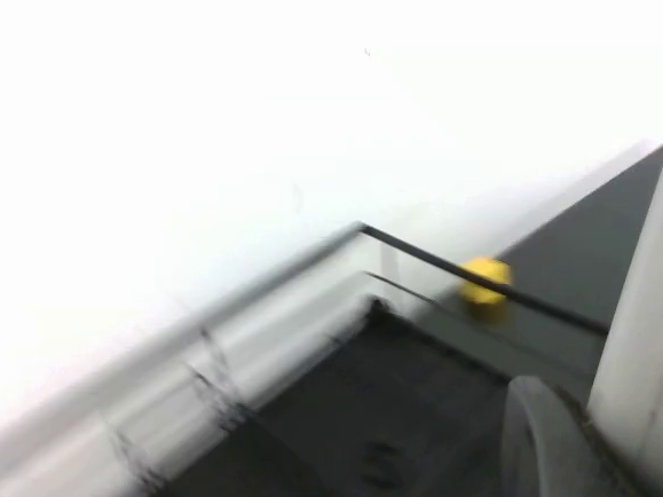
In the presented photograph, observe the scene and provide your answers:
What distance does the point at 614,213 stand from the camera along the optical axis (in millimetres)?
965

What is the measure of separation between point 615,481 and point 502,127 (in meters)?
0.82

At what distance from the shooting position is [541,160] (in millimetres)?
927

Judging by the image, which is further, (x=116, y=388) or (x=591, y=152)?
(x=591, y=152)

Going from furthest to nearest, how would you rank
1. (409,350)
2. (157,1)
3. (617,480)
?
(409,350) → (157,1) → (617,480)

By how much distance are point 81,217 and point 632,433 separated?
51.3 cm

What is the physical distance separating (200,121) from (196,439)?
1.038 feet

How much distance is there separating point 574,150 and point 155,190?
2.033 ft

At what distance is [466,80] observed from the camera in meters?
0.80

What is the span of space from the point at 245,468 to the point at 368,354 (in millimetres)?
208

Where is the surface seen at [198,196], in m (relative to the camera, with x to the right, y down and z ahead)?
(-0.118, -0.047, 0.614)

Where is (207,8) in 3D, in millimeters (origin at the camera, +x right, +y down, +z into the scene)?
(-102, -197, 571)

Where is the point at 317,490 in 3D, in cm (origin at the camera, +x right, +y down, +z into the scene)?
(-1.2, 21.4, 60.9)

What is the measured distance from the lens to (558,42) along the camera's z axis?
0.88m

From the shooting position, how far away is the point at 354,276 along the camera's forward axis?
30.88 inches

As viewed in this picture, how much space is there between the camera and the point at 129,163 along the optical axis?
565 millimetres

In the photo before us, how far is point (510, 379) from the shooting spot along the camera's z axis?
71.0 cm

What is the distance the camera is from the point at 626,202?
0.98 metres

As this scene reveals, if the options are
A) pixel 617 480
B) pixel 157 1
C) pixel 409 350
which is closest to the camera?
pixel 617 480

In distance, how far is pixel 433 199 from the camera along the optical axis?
2.681ft

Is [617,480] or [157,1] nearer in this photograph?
[617,480]

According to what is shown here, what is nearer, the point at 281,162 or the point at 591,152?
the point at 281,162
